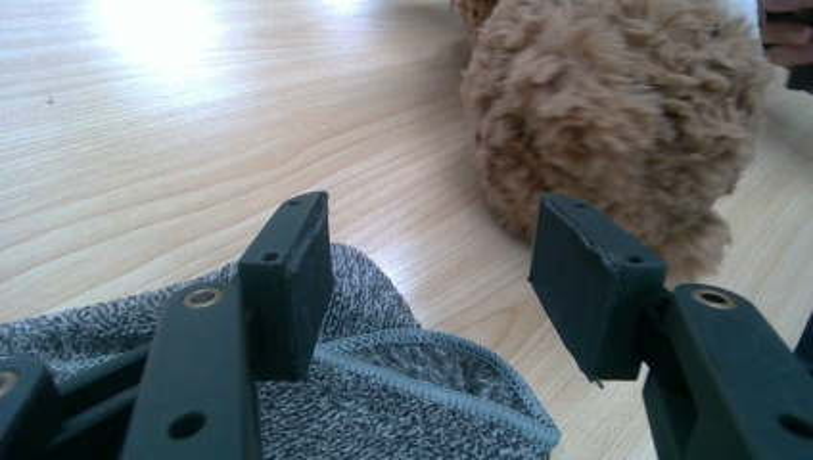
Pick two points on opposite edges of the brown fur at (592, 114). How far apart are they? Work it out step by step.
Real size ≈ 12.3 cm
Edge pixels: (464, 82), (750, 155)
Size in pixels = √((750 − 464)² + (155 − 82)²) = 295 px
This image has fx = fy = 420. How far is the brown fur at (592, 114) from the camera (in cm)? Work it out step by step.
Depth = focal length × real size / size in pixels = 420 × 12.3 / 295 = 17.5 cm
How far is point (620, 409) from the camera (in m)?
0.167
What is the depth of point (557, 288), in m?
0.099
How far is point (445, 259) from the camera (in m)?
0.194
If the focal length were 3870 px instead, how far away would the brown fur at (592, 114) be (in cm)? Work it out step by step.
Depth = focal length × real size / size in pixels = 3870 × 12.3 / 295 = 161.4 cm
